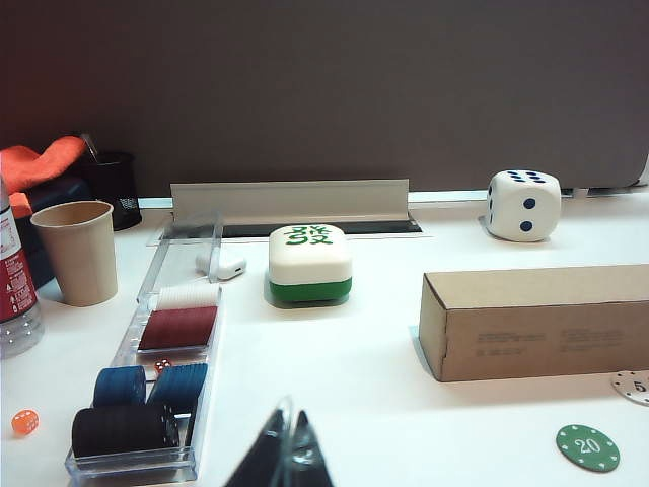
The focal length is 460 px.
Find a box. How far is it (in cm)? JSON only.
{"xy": [569, 320], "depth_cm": 35.8}
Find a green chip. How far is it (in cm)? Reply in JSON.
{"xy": [584, 445], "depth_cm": 30.8}
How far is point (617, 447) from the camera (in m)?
0.307
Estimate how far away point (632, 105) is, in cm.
73.0
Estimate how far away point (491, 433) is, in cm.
32.0
